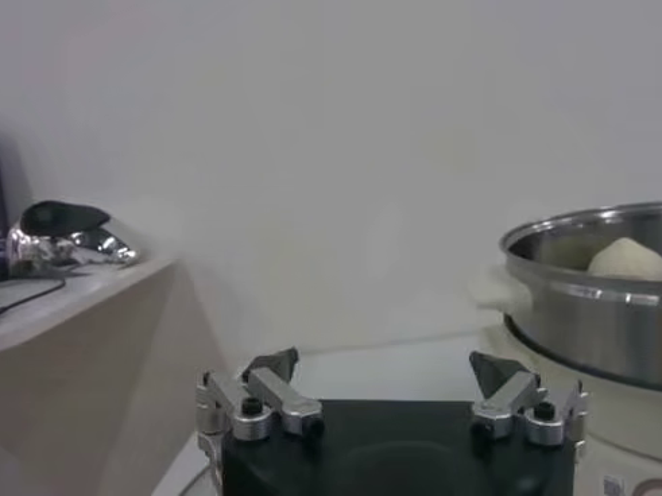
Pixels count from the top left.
From where this photo was taken, how far away is the point at (530, 142)? A rough figure will do. Answer in a sentence.
Answer: The depth is 64 centimetres.
From where this photo was taken, how far away is the point at (306, 73)? A rough figure will do. Answer in a sentence.
Answer: The depth is 66 centimetres.
From where this photo was taken, how far away is the point at (626, 157)? A rough figure will do. Answer in a sentence.
Answer: The depth is 62 centimetres.
From where this photo was taken, how far away is the point at (468, 186)? A rough figure will do. Answer in a sentence.
Answer: The depth is 66 centimetres.
From where this photo was taken, how far away is the point at (54, 175)? A rough figure will do. Answer in a sentence.
Answer: The depth is 73 centimetres.
From where this photo was taken, how far away is the point at (510, 345)? A rough figure will do. Answer in a sentence.
Answer: The depth is 35 centimetres.
How far into the scene is the point at (166, 51), counting from the camera? A rough figure will do. Tell me briefly.
Answer: Maybe 68 centimetres.
Measure the point at (166, 51) to the point at (626, 157), straight line. A rough figure will do. Tell me briefly.
Answer: Just about 70 centimetres.
